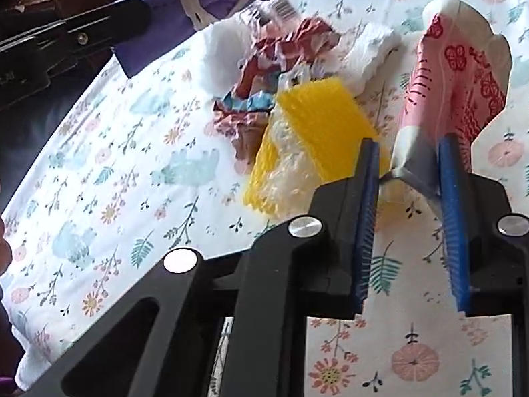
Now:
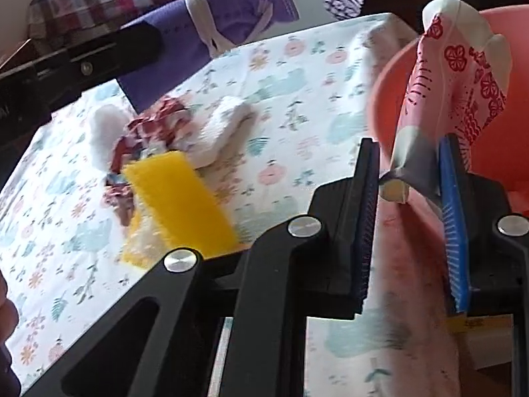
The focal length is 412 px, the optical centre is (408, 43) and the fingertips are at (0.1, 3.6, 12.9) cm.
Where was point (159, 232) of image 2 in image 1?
[310, 175]
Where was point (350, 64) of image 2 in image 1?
[512, 6]
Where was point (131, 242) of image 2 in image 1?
[267, 183]
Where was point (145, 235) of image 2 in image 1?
[291, 177]
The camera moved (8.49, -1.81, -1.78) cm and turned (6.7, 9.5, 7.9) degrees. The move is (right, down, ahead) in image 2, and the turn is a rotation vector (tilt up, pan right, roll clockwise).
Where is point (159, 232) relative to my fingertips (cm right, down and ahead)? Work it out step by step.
Match in image 1: (310, 175)
Lens distortion: too large to triangulate
Depth by eye ≈ 20.4 cm
Right of the camera ≈ -15.7 cm
Down from the camera ≈ 11.9 cm
Offset = (right, down, depth) − fingertips = (-15.7, 11.9, 20.4) − (0.1, 3.6, 12.9) = (-15.8, 8.3, 7.5) cm
Would the fingertips close on that exact spot? no
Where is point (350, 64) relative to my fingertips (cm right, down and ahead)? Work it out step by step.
Match in image 1: (512, 6)
Lens distortion: small
With the camera's turn undone = (512, 6) rotated by (-6.7, -9.5, -7.9) degrees = (439, 46)
Disparity in x = 439 − 350 = 89 px
Pixels from centre = 439 − 408 = 31 px
Depth = (focal length × move right − pixels from centre × move ahead) ÷ disparity = (412 × 8.49 − 31 × (-1.78)) ÷ 89 = (3497.88 − (-55.18)) ÷ 89 = 3553.06 ÷ 89 = 39.9 cm
Right of the camera = (x − centre x) × depth ÷ focal length = (350 − 408) × 39.9 ÷ 412 = -5.6 cm
Down from the camera = (y − centre y) × depth ÷ focal length = (64 − 43) × 39.9 ÷ 412 = 2.0 cm
Offset = (right, down, depth) − fingertips = (-5.6, 2.0, 39.9) − (0.1, 3.6, 12.9) = (-5.7, -1.6, 27.0) cm
Would the fingertips close on that exact spot? no
